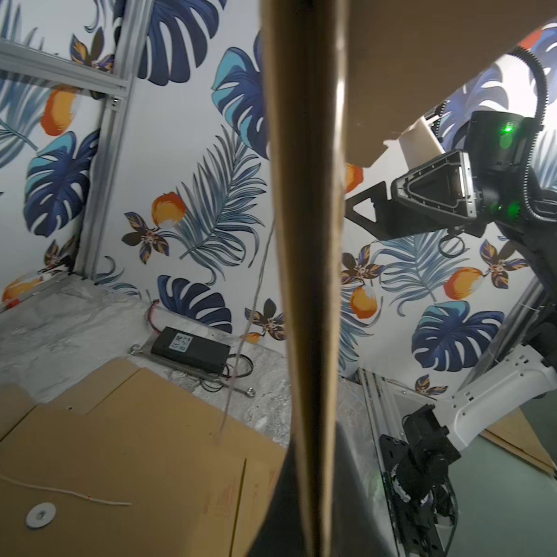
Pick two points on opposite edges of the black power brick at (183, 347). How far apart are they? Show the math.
True size ≈ 13.9 cm
Endpoints: (156, 339), (226, 361)
Apparent size = √((226 - 156)² + (361 - 339)²) = 73 px
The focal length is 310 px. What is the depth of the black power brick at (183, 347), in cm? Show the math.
Distance = focal length × true size / apparent size = 310 × 13.9 / 73 = 59.0 cm
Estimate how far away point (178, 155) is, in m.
0.685
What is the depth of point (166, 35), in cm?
61.3
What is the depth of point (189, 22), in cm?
60.8
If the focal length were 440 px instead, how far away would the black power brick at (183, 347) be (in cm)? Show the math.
Distance = focal length × true size / apparent size = 440 × 13.9 / 73 = 83.8 cm
